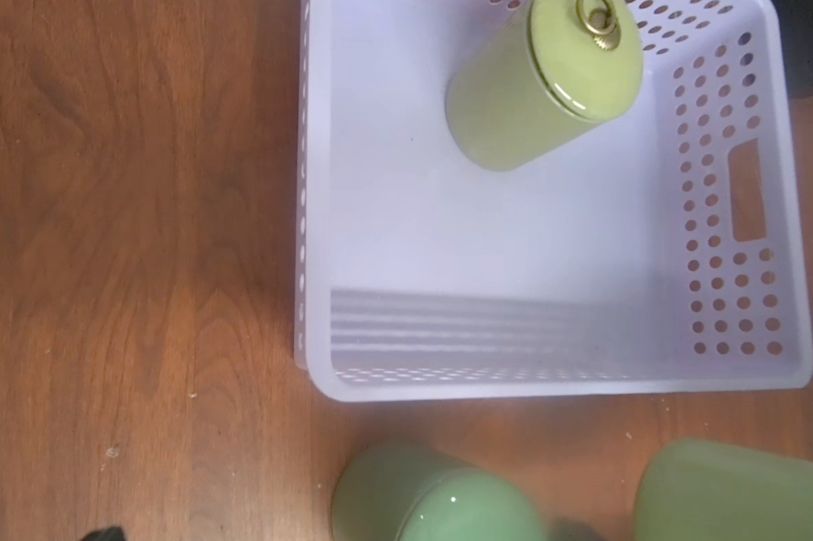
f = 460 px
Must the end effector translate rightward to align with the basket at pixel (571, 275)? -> Yes.
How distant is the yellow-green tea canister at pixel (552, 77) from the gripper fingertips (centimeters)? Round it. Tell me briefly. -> About 24 centimeters from the yellow-green tea canister at pixel (552, 77).
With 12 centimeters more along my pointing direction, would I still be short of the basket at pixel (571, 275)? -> Yes.
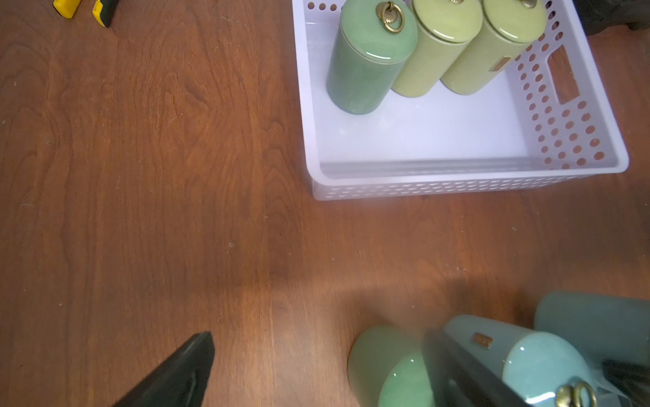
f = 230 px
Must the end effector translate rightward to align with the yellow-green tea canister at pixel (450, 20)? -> Yes.
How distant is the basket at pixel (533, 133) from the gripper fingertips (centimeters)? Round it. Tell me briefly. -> About 41 centimeters from the basket at pixel (533, 133).
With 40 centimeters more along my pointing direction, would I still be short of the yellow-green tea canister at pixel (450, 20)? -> No.
